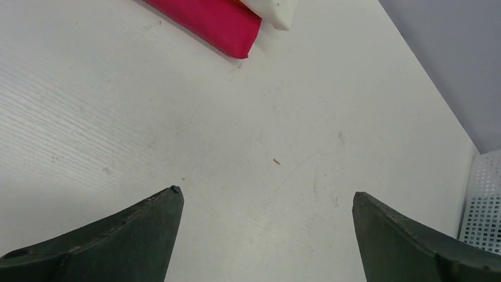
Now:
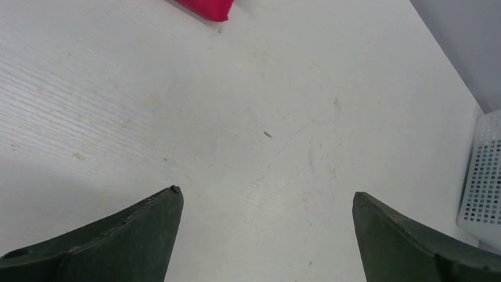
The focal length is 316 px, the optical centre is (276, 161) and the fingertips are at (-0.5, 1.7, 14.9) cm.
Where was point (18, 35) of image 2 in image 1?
[69, 62]
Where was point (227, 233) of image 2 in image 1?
[233, 252]
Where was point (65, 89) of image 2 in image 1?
[102, 110]
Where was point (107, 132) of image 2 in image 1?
[134, 151]
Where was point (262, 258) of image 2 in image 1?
[265, 279]
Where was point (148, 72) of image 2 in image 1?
[175, 100]
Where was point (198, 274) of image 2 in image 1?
out of view
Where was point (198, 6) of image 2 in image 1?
[223, 44]
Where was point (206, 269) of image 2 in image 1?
out of view
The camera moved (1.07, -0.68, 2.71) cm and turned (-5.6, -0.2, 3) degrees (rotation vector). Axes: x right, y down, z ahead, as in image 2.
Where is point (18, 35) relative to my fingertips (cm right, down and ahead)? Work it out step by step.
Same point in image 1: (69, 62)
Lens distortion: small
With the camera's turn undone = (69, 62) rotated by (5.6, 0.2, -3) degrees = (58, 39)
Disparity in x = 58 - 18 = 40 px
Pixels from centre = 58 - 276 = -218 px
Depth = (focal length * move right - pixels from centre * move ahead) / disparity = (316 * 1.07 - (-218) * 2.71) / 40 = (338.12 - (-590.78)) / 40 = 928.9 / 40 = 23.2 cm
Right of the camera ~ -19.2 cm
Down from the camera ~ -9.4 cm
From the fingertips = (right, down, depth) - fingertips = (-19.2, -9.4, 23.2) - (-0.5, 1.7, 14.9) = (-18.7, -11.1, 8.3) cm
Would closing now pinch that exact spot? no
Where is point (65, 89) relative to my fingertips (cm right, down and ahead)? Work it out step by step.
Same point in image 1: (102, 110)
Lens distortion: small
With the camera's turn undone = (102, 110) rotated by (5.6, 0.2, -3) degrees = (97, 87)
Disparity in x = 97 - 65 = 32 px
Pixels from centre = 97 - 276 = -179 px
Depth = (focal length * move right - pixels from centre * move ahead) / disparity = (316 * 1.07 - (-179) * 2.71) / 32 = (338.12 - (-485.09)) / 32 = 823.21 / 32 = 25.7 cm
Right of the camera ~ -17.4 cm
Down from the camera ~ -5.9 cm
From the fingertips = (right, down, depth) - fingertips = (-17.4, -5.9, 25.7) - (-0.5, 1.7, 14.9) = (-16.9, -7.6, 10.8) cm
Would closing now pinch that exact spot? no
